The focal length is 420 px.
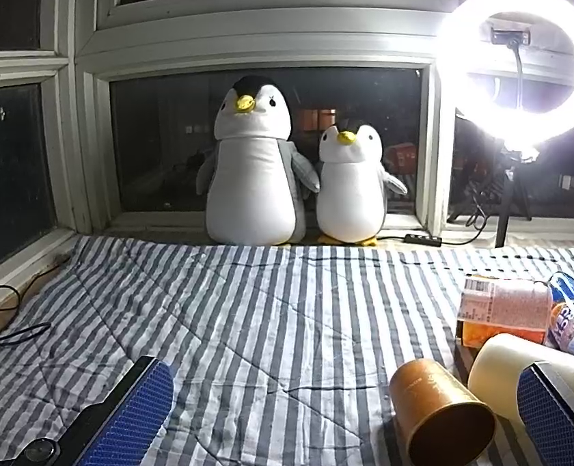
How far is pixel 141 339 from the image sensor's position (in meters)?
0.469

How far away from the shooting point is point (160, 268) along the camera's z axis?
64.1 centimetres

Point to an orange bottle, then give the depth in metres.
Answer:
[505,311], 0.376 metres

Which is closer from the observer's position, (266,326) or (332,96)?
(266,326)

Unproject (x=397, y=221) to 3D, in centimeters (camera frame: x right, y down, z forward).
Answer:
(21.5, -2.3, 80.0)

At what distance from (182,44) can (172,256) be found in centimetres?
38.1

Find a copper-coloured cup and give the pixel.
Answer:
[440,417]

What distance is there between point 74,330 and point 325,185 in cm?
46.0

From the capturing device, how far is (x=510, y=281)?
0.394 m

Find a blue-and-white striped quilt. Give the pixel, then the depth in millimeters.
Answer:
[276, 318], 508 millimeters

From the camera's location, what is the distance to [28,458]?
6.9 cm

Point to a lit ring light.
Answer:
(522, 65)

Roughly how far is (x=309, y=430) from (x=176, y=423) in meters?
0.120

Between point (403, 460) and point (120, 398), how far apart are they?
0.276 metres

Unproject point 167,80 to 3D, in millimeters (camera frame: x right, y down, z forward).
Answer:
(-248, -305, 788)

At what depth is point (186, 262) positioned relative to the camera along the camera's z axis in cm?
65.7

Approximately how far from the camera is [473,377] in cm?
33.0

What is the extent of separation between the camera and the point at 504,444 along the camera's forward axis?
287 millimetres

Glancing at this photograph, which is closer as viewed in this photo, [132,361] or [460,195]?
[132,361]

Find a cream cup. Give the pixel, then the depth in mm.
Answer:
(508, 369), 308 mm

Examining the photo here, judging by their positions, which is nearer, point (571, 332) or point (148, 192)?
point (571, 332)

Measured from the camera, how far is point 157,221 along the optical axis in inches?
34.08
